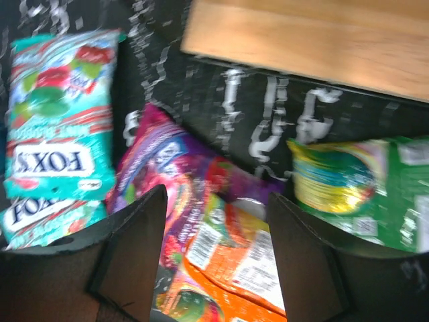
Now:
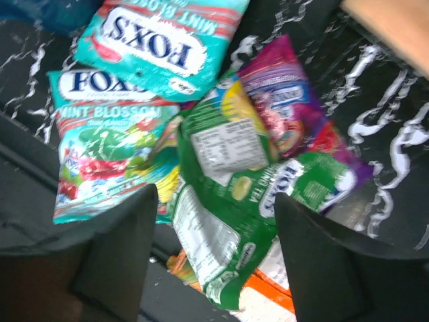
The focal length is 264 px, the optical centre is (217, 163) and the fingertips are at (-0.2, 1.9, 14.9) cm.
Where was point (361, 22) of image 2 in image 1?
[209, 56]
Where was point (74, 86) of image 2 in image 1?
[15, 218]
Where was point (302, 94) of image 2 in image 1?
[180, 147]
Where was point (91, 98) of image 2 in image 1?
[29, 223]
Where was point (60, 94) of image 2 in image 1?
[8, 230]
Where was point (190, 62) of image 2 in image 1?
[84, 163]
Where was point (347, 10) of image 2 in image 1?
[192, 52]
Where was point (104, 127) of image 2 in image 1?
[44, 243]
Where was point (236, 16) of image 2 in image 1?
[101, 109]
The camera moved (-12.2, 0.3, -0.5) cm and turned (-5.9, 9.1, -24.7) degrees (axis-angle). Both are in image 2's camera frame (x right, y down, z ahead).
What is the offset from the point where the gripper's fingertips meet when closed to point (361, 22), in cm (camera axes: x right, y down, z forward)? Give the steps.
Match in image 1: (209, 56)
Lens distortion: small
Corrected for the turn = (209, 56) rotated by (5.9, -9.1, 24.7) degrees = (221, 21)
Parallax in x = 221 - 361 = -140 px
Pixels from centre = 221 - 217 = 4 px
Depth = (focal length × move right - pixels from centre × move ahead) / parallax = (264 × (-12.2) - 4 × (-0.5)) / (-140) = (-3220.8 - (-2)) / (-140) = -3218.8 / (-140) = 23.0 cm
Right of the camera ≈ 12.8 cm
Down from the camera ≈ -12.5 cm
From the fingertips = (right, down, depth) - fingertips = (12.8, -12.5, 23.0) - (-0.2, 1.9, 14.9) = (13.0, -14.4, 8.1) cm
Is that point where the fingertips would close? no
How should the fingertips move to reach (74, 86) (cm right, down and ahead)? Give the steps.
Match in image 1: (15, 218)
Lens distortion: small
Corrected for the turn = (15, 218) rotated by (5.9, -9.1, 24.7) degrees = (-60, 85)
Parallax in x = -60 - 74 = -134 px
Pixels from centre = -60 - 217 = -277 px
Depth = (focal length × move right - pixels from centre × move ahead) / parallax = (264 × (-12.2) - (-277) × (-0.5)) / (-134) = (-3220.8 - 138.5) / (-134) = -3359.3 / (-134) = 25.1 cm
Right of the camera ≈ -13.8 cm
Down from the camera ≈ -7.5 cm
From the fingertips = (right, down, depth) - fingertips = (-13.8, -7.5, 25.1) - (-0.2, 1.9, 14.9) = (-13.6, -9.4, 10.2) cm
Is that point where the fingertips would close? no
